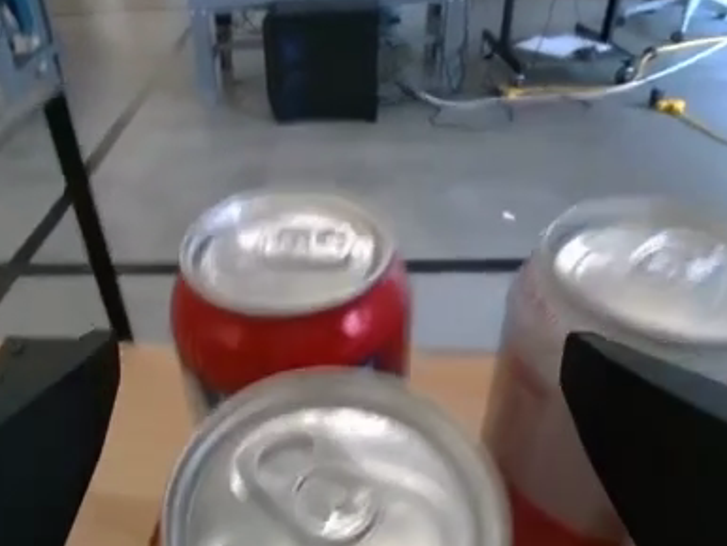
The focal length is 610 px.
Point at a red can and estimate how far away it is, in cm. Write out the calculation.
Pixel: (292, 290)
Edge pixels: (171, 310), (403, 269)
Size in the image = √((403 - 171)² + (310 - 269)²) = 236 px
Actual size ≈ 6.0 cm
Depth = focal length · actual size / size in the image = 610 · 6.0 / 236 = 15.5 cm
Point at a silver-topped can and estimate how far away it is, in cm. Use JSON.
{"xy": [332, 467], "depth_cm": 10.8}
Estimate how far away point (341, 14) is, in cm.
238.0
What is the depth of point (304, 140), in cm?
251.9
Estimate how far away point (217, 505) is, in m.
0.106
